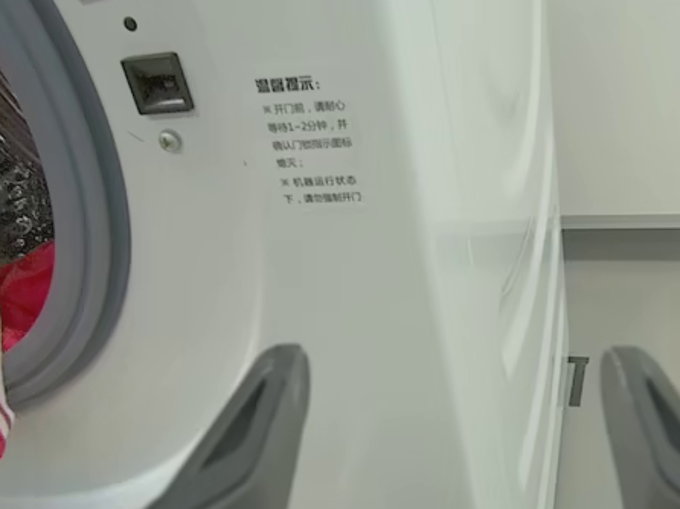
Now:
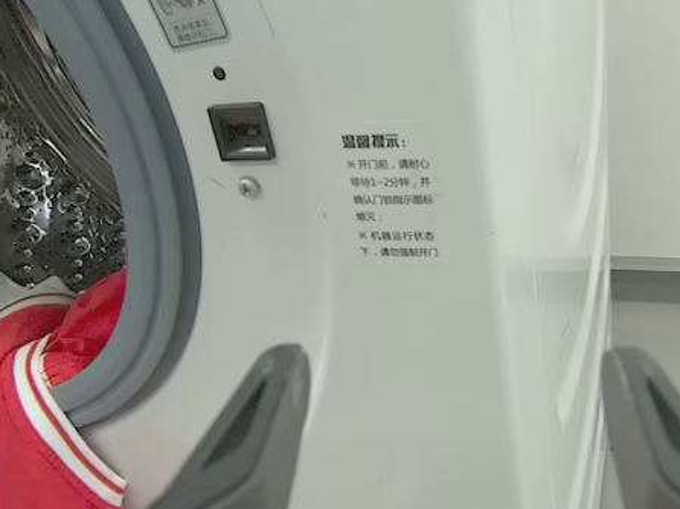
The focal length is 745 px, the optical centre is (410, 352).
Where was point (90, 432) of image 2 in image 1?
[34, 405]
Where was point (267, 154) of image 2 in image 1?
[185, 106]
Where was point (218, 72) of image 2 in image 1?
[129, 22]
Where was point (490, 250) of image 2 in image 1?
[412, 192]
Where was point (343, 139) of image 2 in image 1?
[257, 83]
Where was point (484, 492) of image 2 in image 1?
[426, 439]
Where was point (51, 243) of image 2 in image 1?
out of view
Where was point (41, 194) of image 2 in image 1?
out of view
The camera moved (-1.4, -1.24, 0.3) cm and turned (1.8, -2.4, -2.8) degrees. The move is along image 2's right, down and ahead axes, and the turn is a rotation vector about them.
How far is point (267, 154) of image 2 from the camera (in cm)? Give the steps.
In image 1: (185, 106)
Lens distortion: small
Corrected for the turn = (185, 106) rotated by (-1.8, 2.4, 2.8) degrees = (232, 125)
Parallax in x = 232 - 267 = -35 px
Pixels from centre = 232 - 410 = -178 px
Depth = (focal length * move right - pixels from centre * move ahead) / parallax = (745 * (-1.4) - (-178) * 0.3) / (-35) = (-1043 - (-53.4)) / (-35) = -989.6 / (-35) = 28.3 cm
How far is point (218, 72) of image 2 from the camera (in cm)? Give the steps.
In image 1: (129, 22)
Lens distortion: small
Corrected for the turn = (129, 22) rotated by (-1.8, 2.4, 2.8) degrees = (183, 42)
Parallax in x = 183 - 218 = -35 px
Pixels from centre = 183 - 410 = -227 px
Depth = (focal length * move right - pixels from centre * move ahead) / parallax = (745 * (-1.4) - (-227) * 0.3) / (-35) = (-1043 - (-68.1)) / (-35) = -974.9 / (-35) = 27.9 cm
